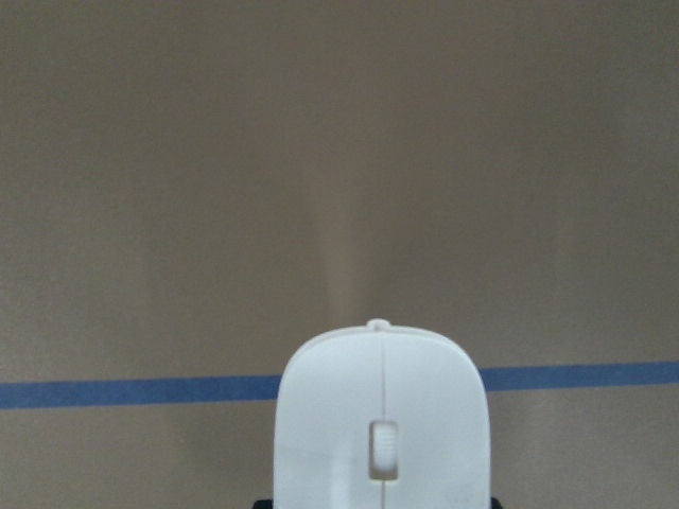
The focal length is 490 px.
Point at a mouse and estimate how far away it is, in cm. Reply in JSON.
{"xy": [383, 426], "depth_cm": 12.2}
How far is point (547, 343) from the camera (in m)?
0.195
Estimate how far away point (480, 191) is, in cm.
18.1
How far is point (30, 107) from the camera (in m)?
0.158
